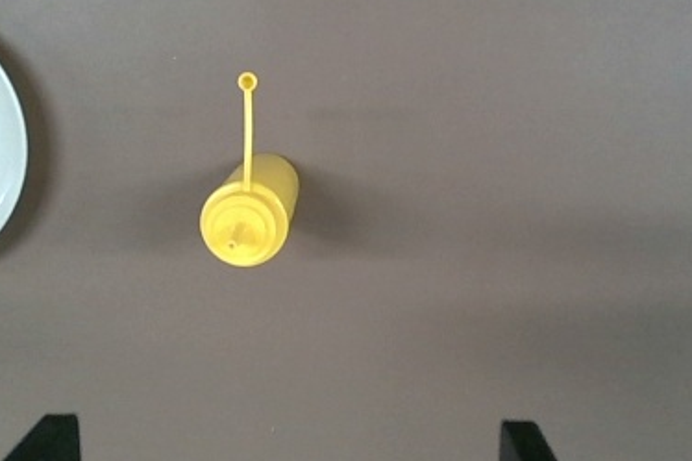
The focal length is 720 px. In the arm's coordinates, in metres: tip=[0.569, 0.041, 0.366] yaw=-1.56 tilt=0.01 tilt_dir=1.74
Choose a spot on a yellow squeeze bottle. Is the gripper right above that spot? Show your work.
Yellow squeeze bottle: at (247, 213)
Spot straight below the gripper: (330, 198)
Offset right in the picture ≈ -0.041 m
Offset up in the picture ≈ 0.014 m, ignoring height (the point only appears below the landing spot because of the viewpoint)
Picture right, in the arm's axes = (cos(yaw), sin(yaw)) = (cos(-1.56), sin(-1.56)) = (0.011, -1.000)
Picture up, in the arm's axes = (-sin(yaw), cos(yaw)) = (1.000, 0.011)
Move = offset right × picture right + offset up × picture up = -0.041 × (0.011, -1.000) + 0.014 × (1.000, 0.011) = (0.014, 0.041) m
New position = tip + move = (0.569, 0.041) + (0.014, 0.041) = (0.583, 0.082) m
Distance to move = √(0.014² + 0.041²) = 0.043 m
Lined up (within 0.02 m)? 0.043 ≥ 0.02, so no
